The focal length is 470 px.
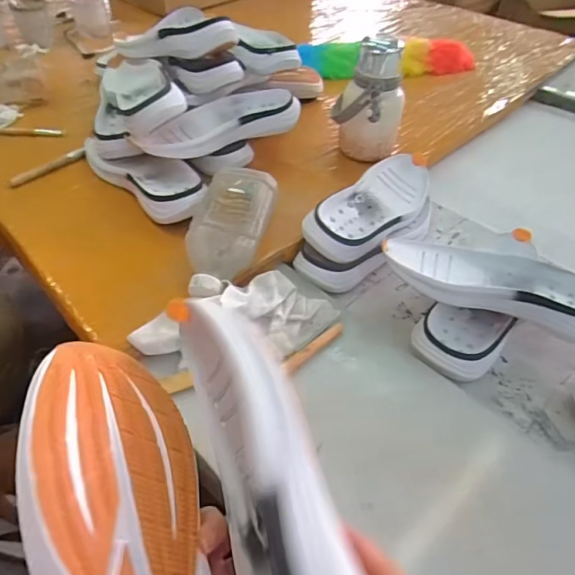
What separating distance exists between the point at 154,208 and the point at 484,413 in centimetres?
50.2

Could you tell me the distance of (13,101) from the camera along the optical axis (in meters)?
0.887

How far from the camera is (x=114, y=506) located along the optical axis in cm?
25.8

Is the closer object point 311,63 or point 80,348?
point 80,348

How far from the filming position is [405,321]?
0.612 meters

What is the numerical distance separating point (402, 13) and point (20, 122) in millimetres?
998

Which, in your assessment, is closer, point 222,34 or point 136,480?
point 136,480

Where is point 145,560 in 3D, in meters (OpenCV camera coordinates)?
(-0.077, 0.149, 0.256)

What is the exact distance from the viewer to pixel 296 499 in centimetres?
25.6

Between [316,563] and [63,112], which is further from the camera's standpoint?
[63,112]

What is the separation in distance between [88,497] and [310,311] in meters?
0.364

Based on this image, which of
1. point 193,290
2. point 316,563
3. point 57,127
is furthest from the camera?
point 57,127

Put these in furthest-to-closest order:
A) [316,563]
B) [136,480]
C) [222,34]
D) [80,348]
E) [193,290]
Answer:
1. [222,34]
2. [193,290]
3. [80,348]
4. [136,480]
5. [316,563]

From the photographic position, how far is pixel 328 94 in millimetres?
987

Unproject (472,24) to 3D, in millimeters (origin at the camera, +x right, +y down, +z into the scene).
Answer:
(461, -655, 1167)

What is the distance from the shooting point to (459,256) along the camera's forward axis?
0.609m

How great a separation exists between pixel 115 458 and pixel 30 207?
0.544 m

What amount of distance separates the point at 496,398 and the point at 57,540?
46.6 cm

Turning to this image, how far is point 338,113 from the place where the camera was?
0.767 metres

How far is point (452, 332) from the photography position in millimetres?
566

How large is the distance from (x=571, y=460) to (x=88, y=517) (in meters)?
0.462

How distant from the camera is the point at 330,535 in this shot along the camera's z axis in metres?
0.250

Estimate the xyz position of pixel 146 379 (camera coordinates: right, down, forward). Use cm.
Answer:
(-9.9, 6.5, 33.0)
